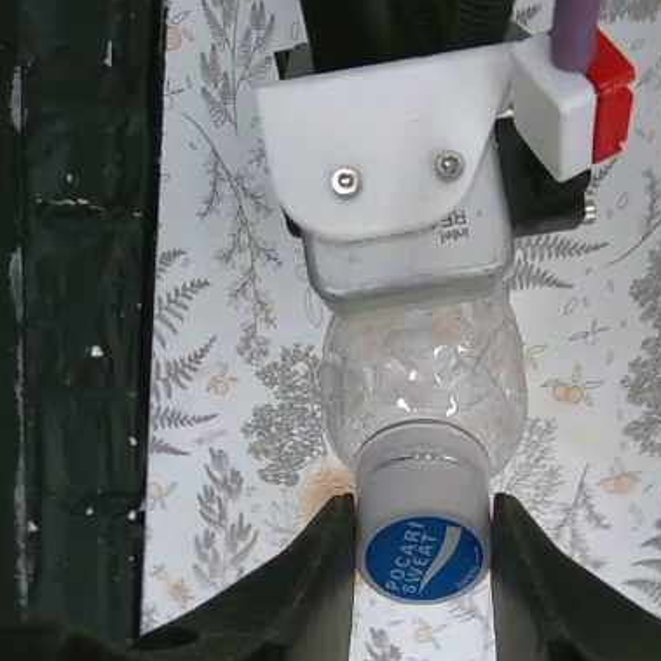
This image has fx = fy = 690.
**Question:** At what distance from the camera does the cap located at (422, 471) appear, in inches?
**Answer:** 5.4 in.

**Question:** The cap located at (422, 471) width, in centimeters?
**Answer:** 2.6 cm.

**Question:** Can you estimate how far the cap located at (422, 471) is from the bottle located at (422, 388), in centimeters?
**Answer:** 2.4 cm.

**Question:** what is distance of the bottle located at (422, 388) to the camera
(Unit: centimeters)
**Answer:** 15.3 cm.

